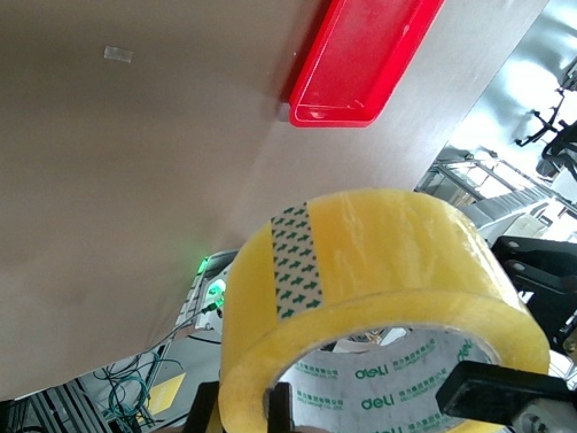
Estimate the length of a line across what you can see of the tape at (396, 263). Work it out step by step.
Real size ≈ 9.5 cm
Edges: (224, 319), (541, 330)
Size in pixels = sqrt((541 - 224)^2 + (330 - 319)^2) = 317 px
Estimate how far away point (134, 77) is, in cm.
50.6
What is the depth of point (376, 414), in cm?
18.5
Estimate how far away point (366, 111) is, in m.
0.860
